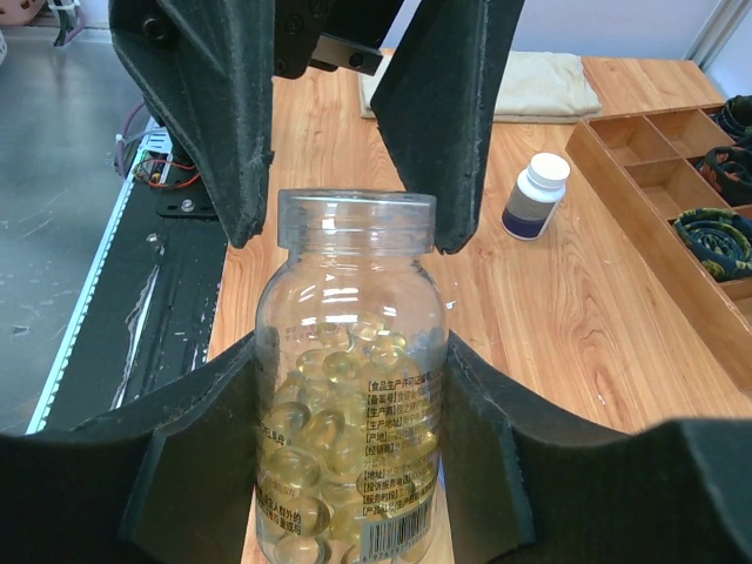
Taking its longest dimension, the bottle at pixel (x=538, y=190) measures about 93 mm.
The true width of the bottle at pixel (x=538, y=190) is 48 mm.
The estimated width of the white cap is 37 mm.
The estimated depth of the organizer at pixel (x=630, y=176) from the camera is 507 mm.
